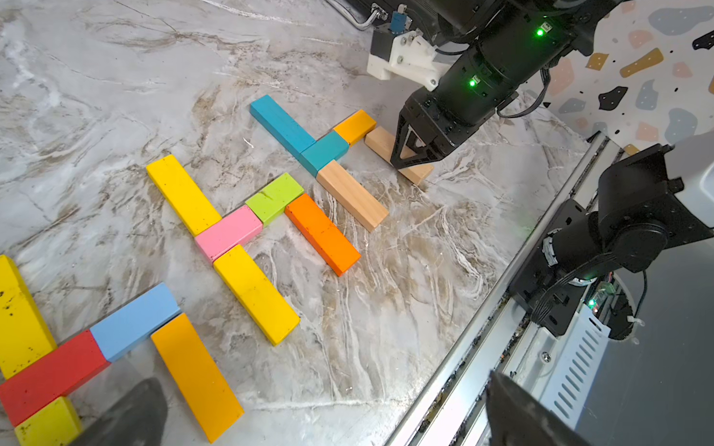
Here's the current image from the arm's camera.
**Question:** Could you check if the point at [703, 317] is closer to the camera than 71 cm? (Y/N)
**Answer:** Y

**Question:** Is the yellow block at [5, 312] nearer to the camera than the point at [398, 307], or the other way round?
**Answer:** yellow block at [5, 312]

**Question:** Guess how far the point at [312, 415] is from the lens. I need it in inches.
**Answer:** 10.8

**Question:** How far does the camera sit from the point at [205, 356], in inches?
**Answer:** 9.9

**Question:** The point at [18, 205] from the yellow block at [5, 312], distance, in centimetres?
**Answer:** 9.9

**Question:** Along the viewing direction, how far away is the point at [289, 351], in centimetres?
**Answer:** 29.0

